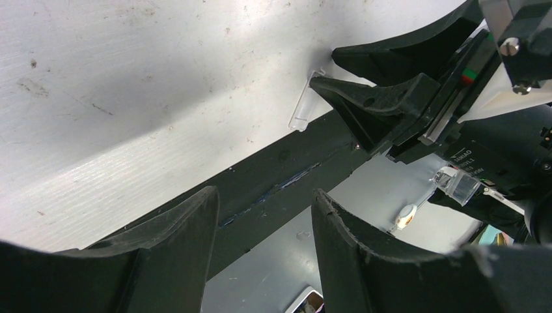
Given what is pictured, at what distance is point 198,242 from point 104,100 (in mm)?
98

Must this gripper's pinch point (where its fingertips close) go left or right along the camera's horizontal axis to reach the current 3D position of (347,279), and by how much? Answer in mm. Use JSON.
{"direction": "right", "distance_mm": 24}

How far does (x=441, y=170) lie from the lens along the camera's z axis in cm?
78.4

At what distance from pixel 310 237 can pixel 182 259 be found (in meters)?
0.363

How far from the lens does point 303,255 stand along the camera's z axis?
1.482 feet

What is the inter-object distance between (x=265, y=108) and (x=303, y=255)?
0.994 ft

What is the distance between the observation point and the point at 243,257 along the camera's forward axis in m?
0.330

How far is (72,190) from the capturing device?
0.164m

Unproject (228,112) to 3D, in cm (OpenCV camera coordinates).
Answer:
(-3.4, -3.5, 20.9)

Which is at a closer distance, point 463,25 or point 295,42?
point 463,25

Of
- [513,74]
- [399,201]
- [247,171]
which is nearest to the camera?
[513,74]

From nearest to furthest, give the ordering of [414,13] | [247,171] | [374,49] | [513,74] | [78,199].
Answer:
[513,74], [78,199], [374,49], [247,171], [414,13]

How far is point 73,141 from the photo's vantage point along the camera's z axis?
15.1cm

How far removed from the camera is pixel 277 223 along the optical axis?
340mm

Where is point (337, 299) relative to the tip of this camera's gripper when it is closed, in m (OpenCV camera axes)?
(0.025, 0.026, -0.063)

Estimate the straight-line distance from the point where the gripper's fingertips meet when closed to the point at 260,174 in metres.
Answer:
0.123

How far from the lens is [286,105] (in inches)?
9.68

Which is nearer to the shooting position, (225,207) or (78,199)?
(78,199)

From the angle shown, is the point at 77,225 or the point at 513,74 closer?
the point at 513,74

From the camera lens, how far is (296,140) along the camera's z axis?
0.281 m

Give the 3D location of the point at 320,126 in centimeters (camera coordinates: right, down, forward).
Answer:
(4.8, -3.5, 29.6)

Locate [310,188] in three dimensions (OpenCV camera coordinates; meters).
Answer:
(0.045, 0.034, 0.347)

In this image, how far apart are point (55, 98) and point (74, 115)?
12 millimetres

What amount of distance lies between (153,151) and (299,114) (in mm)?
135

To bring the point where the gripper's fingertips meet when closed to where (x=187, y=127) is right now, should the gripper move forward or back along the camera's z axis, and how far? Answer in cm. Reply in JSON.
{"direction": "forward", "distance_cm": 4.3}

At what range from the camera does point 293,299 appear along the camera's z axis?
0.540m

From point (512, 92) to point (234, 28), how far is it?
0.154 metres
